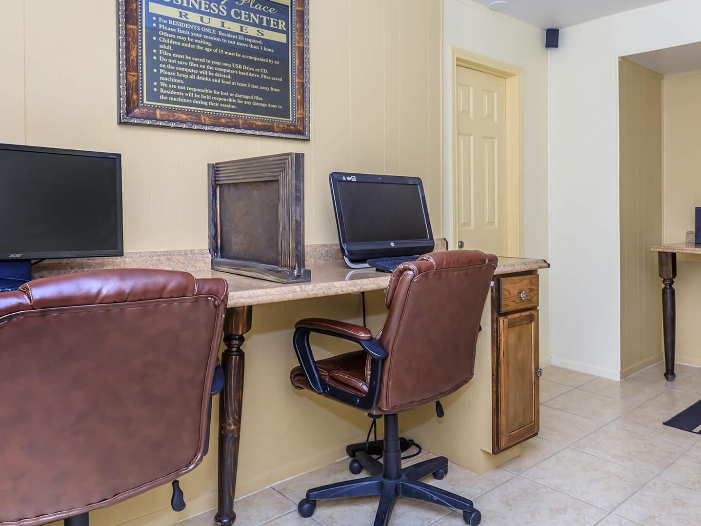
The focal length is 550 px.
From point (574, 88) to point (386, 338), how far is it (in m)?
3.01

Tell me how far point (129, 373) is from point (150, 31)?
135 cm

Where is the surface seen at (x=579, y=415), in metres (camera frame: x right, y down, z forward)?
(1.34, 0.89, 3.19)

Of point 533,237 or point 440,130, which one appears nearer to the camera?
point 440,130

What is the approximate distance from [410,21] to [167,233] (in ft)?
5.72

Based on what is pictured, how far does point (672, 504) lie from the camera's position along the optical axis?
7.26 feet

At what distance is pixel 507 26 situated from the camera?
3.69 metres

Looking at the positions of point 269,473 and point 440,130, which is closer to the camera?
point 269,473

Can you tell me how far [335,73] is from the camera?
8.48 ft

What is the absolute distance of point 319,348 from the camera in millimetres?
2667

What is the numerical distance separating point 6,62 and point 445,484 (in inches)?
90.1

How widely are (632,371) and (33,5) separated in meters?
4.09

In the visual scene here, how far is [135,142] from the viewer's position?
6.74 ft

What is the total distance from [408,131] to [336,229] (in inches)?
30.1

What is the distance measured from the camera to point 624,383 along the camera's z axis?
3.75m

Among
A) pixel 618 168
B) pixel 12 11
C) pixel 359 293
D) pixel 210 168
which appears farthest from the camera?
pixel 618 168

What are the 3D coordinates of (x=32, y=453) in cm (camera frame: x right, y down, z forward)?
(-66, 39, 123)

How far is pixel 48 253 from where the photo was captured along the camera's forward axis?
5.57ft

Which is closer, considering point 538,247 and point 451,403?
point 451,403

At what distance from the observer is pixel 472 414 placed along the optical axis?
99.5 inches

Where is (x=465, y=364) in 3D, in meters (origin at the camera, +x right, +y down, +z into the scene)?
(0.44, 0.38, 2.07)

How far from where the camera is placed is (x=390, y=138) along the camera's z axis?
9.33 ft

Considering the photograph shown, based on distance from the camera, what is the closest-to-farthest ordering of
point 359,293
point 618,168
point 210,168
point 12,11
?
point 12,11
point 210,168
point 359,293
point 618,168
